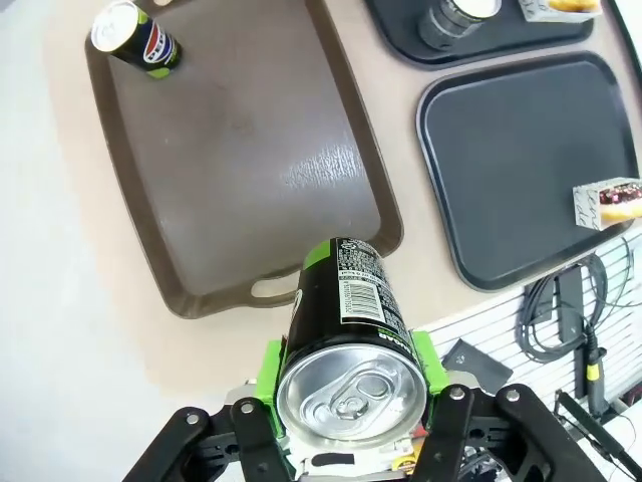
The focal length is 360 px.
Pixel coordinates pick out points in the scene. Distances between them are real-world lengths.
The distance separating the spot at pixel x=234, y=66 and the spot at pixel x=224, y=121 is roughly 6 centimeters.
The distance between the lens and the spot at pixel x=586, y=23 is 35 centimeters.
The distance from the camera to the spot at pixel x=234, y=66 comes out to 37 centimeters.
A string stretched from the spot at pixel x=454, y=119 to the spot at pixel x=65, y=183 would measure 50 centimeters.
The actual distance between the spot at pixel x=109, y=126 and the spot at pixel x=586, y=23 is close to 65 centimeters.
